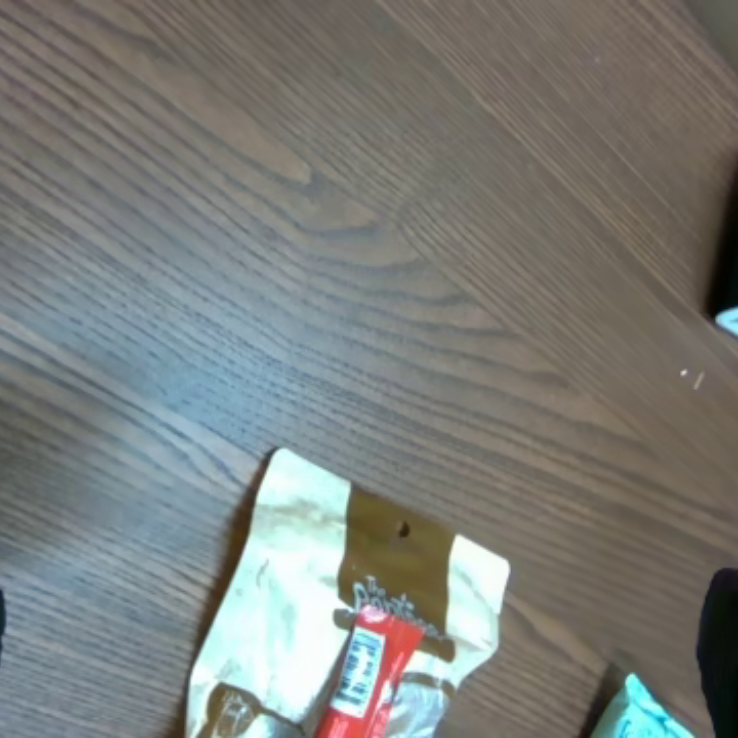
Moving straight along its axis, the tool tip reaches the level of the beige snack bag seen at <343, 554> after 0.151 metres.
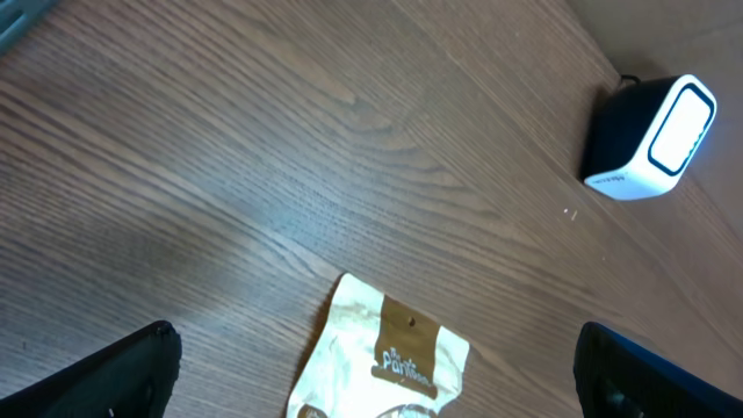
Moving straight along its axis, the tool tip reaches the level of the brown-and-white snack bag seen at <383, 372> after 0.139 metres.
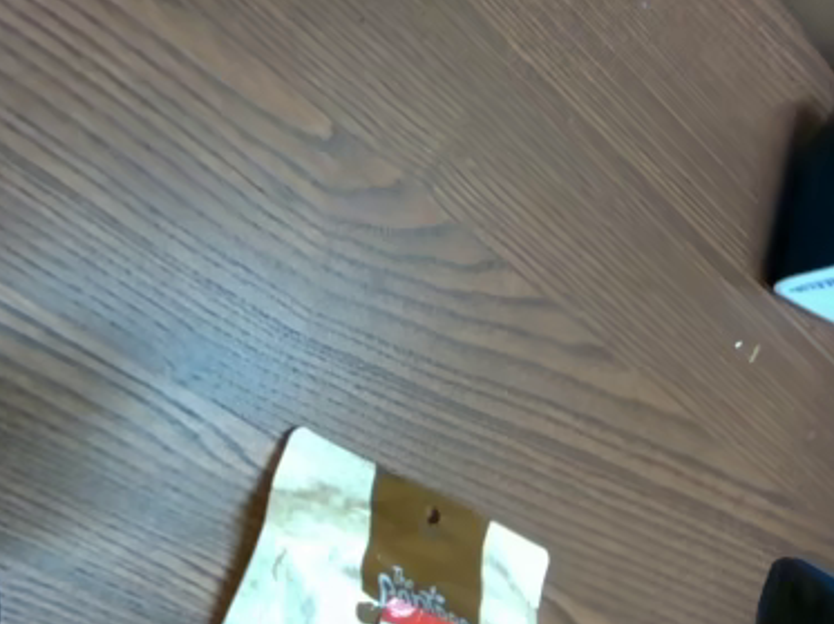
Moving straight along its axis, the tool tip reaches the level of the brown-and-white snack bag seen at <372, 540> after 0.156 metres.
